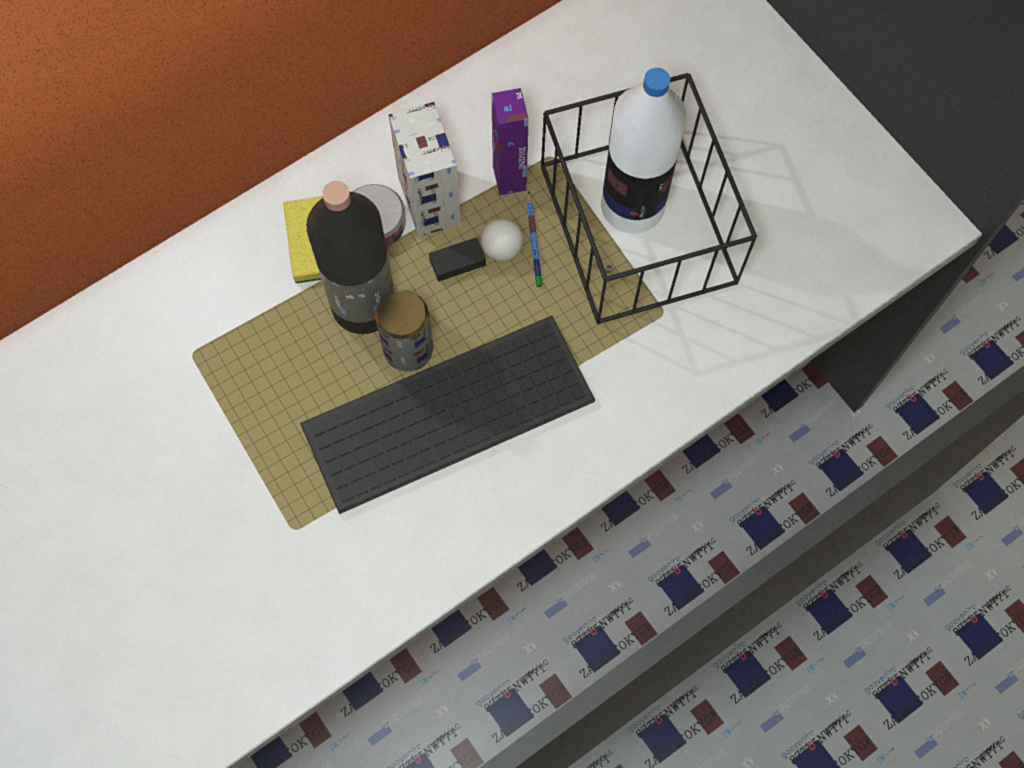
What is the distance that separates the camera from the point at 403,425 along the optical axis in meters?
1.690

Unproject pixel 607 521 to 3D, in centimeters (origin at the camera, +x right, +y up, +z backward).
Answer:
(17.4, -25.1, -242.0)

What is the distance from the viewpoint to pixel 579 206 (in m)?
1.658

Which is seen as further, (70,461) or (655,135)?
(70,461)

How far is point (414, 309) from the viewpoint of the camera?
1.631 meters

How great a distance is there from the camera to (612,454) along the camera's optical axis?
1697 mm

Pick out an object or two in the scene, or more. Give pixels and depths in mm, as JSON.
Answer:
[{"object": "bottle", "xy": [350, 256], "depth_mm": 1532}]

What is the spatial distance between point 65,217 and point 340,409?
1.882 ft

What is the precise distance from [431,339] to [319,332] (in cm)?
16.0

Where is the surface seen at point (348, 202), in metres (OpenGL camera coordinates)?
(-0.183, 0.203, -1.481)

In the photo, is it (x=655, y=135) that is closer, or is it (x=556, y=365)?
(x=655, y=135)

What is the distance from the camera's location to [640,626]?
2355 millimetres

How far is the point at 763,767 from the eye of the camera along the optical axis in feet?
7.460

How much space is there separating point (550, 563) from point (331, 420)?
81.1 centimetres

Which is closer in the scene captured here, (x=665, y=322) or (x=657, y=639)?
(x=657, y=639)

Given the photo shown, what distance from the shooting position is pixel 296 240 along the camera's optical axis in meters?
1.770

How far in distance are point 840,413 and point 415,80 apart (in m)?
0.999

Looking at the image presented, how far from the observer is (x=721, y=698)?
231.3cm
